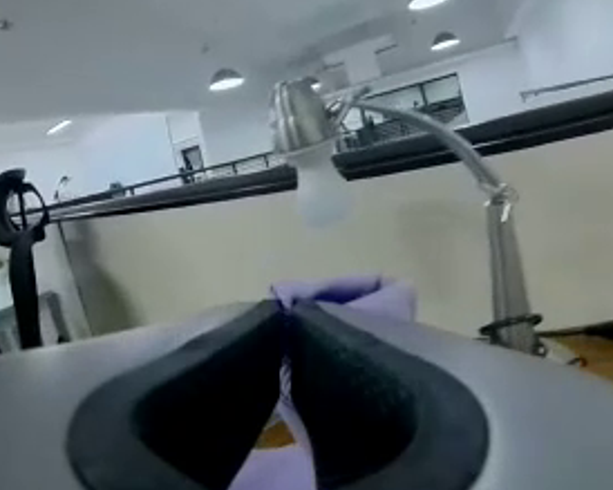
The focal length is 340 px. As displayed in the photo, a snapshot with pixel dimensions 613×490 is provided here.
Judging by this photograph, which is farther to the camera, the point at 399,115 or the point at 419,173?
the point at 419,173

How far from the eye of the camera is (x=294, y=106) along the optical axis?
9.59 inches

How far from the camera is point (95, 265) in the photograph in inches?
34.48

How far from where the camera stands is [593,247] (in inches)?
14.09

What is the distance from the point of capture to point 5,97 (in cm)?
301.0

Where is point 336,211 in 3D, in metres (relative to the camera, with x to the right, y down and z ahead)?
(0.025, -0.027, 0.281)

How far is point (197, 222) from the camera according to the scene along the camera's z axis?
62.6 cm

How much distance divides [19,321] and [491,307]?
0.802 m

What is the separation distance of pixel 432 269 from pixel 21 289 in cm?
71.9

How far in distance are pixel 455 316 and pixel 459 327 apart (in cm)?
1.9

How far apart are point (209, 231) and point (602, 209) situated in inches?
23.81

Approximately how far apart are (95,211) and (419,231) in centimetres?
79.2

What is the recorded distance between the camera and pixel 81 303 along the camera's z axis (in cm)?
99.1

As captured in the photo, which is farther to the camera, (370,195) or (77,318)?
(77,318)

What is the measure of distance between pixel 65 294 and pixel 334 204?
1159 mm

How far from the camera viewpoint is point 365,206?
470 millimetres

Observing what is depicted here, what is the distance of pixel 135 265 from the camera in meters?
0.770

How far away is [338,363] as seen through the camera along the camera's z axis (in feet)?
0.296

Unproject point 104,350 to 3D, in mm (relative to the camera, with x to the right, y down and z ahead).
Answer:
(-46, 27, 73)

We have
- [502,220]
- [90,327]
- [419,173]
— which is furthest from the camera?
[90,327]

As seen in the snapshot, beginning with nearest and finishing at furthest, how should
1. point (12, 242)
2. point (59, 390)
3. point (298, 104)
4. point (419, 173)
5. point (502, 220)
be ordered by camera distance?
1. point (59, 390)
2. point (298, 104)
3. point (502, 220)
4. point (419, 173)
5. point (12, 242)

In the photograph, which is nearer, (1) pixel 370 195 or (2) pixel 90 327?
(1) pixel 370 195

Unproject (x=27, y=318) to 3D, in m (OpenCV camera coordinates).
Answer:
(-0.536, 0.180, 0.570)
